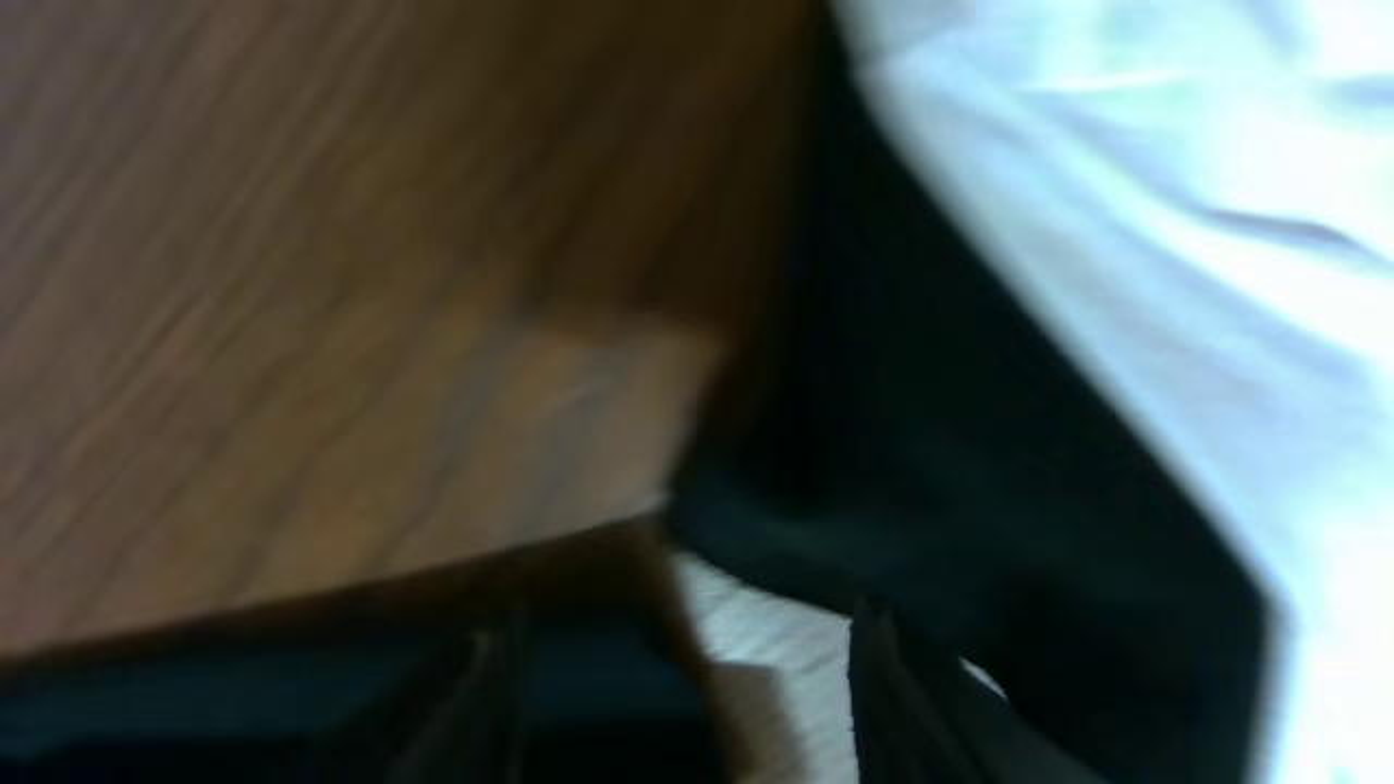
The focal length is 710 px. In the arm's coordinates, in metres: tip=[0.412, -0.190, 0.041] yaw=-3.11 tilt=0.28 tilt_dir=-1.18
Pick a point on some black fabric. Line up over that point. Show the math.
Black fabric: at (937, 482)
Spot straight below the gripper: (714, 522)
Gap right in the picture ≈ 0.041 m
Gap up in the picture ≈ 0.012 m
Picture right, in the arm's axes = (cos(yaw), sin(yaw)) = (cos(-3.11), sin(-3.11)) = (-1.000, -0.032)
Picture up, in the arm's axes = (-sin(yaw), cos(yaw)) = (0.032, -1.000)
Move = gap right × picture right + gap up × picture up = 0.041 × (-1.000, -0.032) + 0.012 × (0.032, -1.000) = (-0.041, -0.013) m
Target = tip + move = (0.412, -0.190) + (-0.041, -0.013) = (0.371, -0.203) m
Length of the move = √((-0.041)² + (-0.013)²) = 0.043 m
Lined up before the move (within 0.02 m)? 0.043 ≥ 0.02, so no
